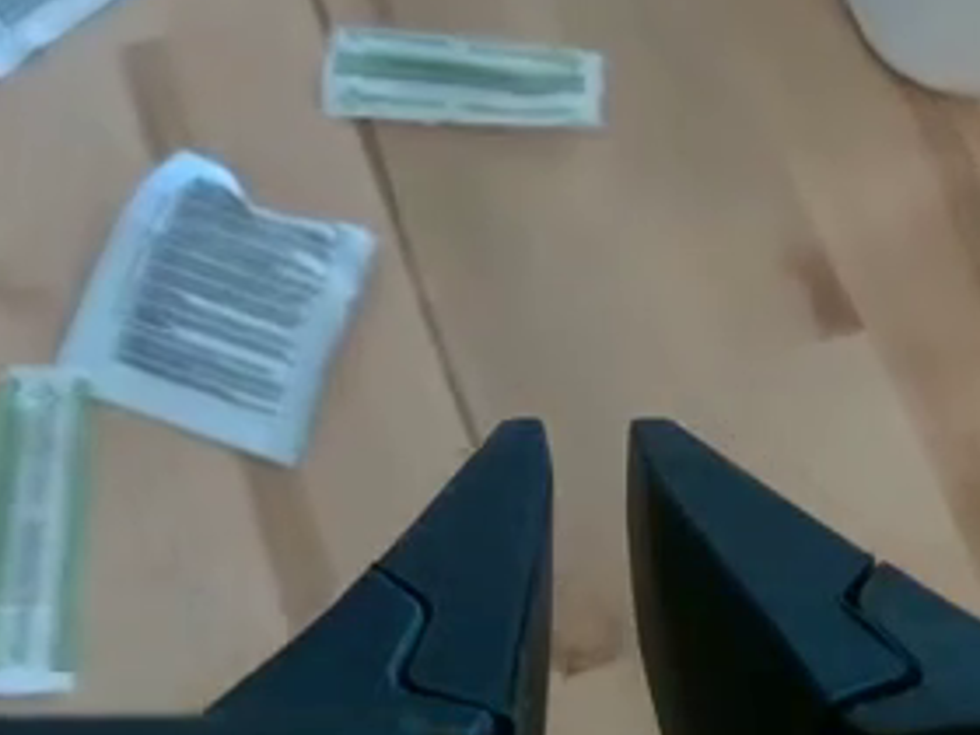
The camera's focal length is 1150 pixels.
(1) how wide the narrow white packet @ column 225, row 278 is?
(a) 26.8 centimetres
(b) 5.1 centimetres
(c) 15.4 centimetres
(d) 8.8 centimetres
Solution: (b)
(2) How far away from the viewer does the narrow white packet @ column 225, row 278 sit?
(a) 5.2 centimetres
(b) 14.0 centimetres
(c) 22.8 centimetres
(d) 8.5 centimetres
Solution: (c)
